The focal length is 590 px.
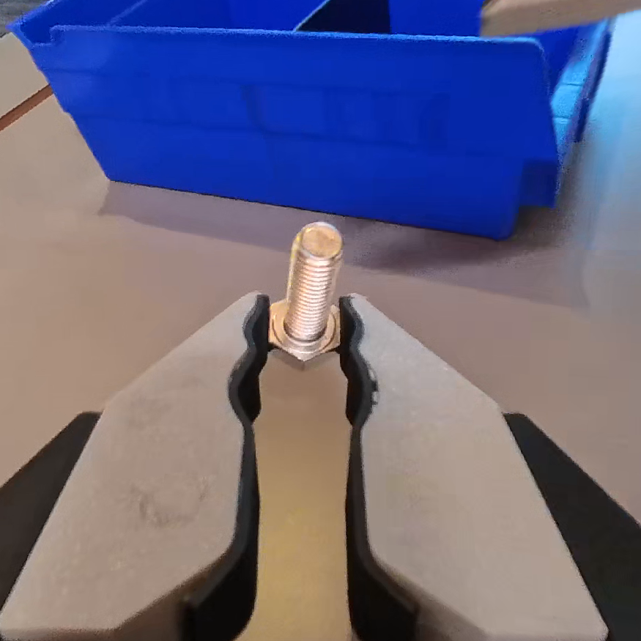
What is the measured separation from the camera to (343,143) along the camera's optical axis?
294 millimetres

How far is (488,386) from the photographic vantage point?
24.1 centimetres

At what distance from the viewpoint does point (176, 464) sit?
83mm

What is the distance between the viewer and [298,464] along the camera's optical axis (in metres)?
0.226

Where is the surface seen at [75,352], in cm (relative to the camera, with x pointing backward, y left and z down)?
(-28.8, 12.1, 1.7)

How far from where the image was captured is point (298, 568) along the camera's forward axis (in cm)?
19.8

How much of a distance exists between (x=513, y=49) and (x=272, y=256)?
150mm

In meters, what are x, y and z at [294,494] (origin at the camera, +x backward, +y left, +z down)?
(-0.217, 0.010, 0.066)

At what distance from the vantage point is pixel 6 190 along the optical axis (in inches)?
16.24

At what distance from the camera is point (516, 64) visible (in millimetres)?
230

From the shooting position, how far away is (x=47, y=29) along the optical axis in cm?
34.8

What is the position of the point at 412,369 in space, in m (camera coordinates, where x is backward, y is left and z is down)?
(-0.105, -0.016, 0.009)

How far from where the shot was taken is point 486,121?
0.254 m
